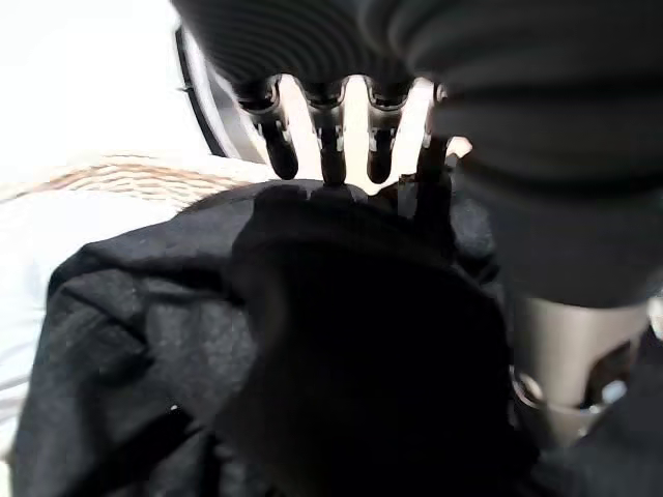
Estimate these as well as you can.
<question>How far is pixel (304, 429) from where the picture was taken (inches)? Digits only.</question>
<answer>4.0</answer>
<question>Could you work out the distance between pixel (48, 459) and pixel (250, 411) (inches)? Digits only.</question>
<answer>3.2</answer>
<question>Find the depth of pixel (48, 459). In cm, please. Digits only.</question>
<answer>12.1</answer>
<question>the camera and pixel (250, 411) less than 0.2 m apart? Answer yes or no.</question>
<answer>yes</answer>
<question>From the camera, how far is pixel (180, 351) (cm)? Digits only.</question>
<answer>13.8</answer>
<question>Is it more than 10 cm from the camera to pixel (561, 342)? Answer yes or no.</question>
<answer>no</answer>
